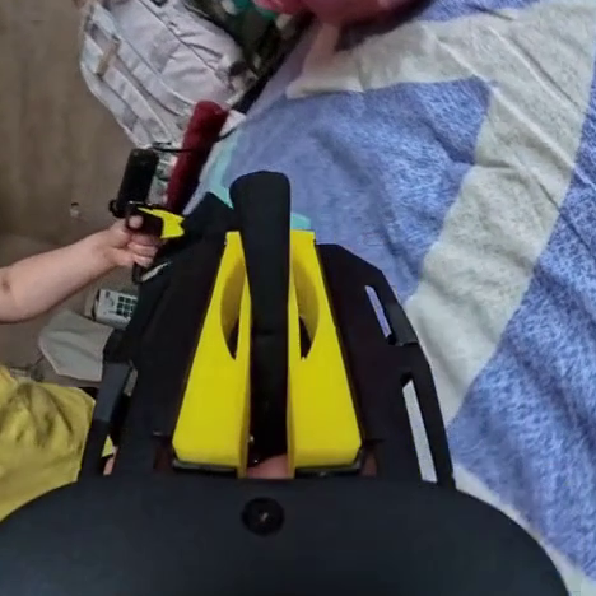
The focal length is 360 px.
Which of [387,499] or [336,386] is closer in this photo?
[387,499]

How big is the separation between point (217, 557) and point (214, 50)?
2.891 ft

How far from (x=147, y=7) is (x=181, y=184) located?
0.462 m

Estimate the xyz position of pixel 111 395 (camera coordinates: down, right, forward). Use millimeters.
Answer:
(22, -38, 69)

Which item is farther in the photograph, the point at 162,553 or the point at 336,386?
the point at 336,386

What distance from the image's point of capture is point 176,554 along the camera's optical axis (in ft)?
0.143

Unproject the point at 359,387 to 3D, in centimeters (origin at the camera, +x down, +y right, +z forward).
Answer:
(1.9, 1.3, 7.5)

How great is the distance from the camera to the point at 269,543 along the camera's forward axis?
0.047m

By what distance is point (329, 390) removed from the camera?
2.93 inches

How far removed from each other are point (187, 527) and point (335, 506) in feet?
0.073

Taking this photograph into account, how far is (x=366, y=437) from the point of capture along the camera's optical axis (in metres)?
0.068

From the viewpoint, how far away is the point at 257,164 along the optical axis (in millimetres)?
499

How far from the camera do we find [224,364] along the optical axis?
0.077 m

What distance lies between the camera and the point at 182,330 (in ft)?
0.268

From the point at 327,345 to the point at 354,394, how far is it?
1.3 cm

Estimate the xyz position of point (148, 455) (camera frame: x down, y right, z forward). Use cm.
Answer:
(3.0, -2.7, 6.0)

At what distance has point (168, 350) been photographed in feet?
0.254

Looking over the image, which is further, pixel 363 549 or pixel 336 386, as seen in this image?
pixel 336 386

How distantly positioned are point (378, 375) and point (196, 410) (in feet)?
0.127

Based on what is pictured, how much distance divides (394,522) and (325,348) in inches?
1.60

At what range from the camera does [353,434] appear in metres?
0.068
